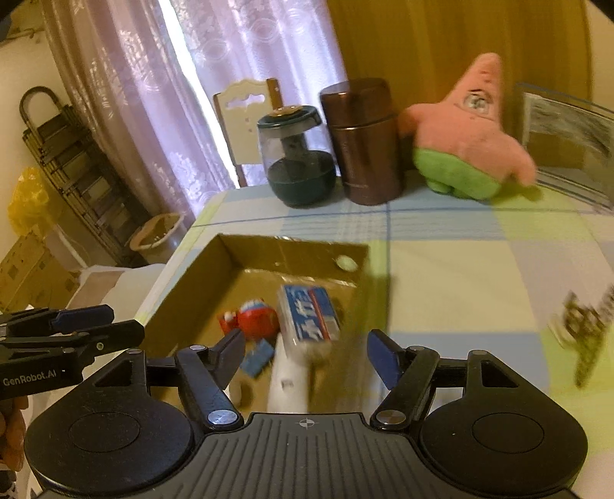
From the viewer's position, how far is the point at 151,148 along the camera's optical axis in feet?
4.878

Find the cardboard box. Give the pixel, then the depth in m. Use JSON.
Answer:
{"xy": [291, 250], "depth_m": 0.353}

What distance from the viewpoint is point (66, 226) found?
1.357 meters

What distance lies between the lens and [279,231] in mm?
470

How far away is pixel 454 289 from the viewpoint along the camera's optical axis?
301mm

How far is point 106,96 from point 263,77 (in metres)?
1.068

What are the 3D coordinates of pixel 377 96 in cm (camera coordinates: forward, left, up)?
(34.7, -10.1, 23.9)

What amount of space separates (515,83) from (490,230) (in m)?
0.285

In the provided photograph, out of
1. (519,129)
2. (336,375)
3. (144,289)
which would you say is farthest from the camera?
(144,289)

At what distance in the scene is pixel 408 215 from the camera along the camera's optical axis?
0.413m

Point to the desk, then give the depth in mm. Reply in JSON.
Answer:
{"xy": [460, 268], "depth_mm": 318}

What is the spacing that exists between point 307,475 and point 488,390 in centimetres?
5.2

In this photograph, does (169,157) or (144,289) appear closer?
(144,289)

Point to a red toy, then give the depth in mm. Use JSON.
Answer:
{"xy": [255, 318], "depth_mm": 294}

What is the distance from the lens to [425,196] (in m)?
0.435

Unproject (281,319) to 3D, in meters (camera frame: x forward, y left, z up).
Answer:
(0.290, 0.025, -0.055)

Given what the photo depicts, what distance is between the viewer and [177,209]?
1815 mm

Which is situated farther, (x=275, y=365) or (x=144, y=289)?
(x=144, y=289)

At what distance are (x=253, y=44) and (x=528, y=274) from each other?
4.410 feet

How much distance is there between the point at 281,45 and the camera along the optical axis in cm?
103.3
